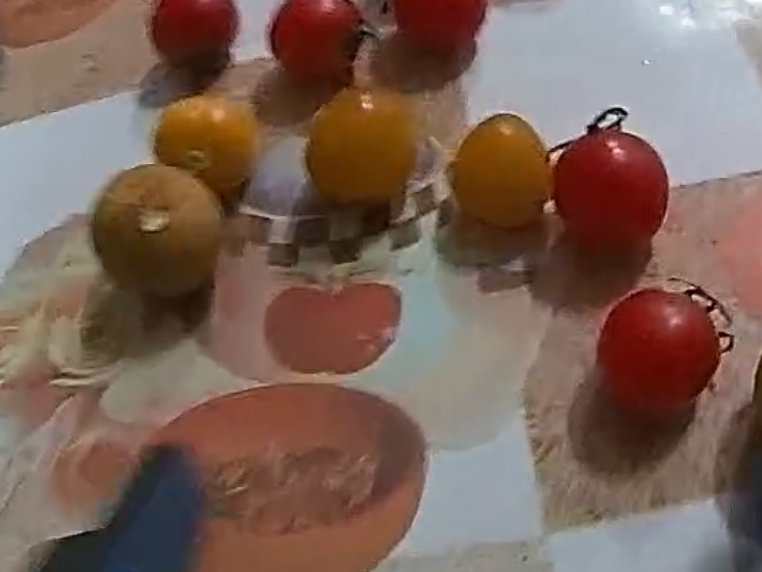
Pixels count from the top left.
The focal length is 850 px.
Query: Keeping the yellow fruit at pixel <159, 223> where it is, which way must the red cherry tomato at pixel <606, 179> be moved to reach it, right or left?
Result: left
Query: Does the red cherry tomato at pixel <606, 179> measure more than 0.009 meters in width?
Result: Yep.
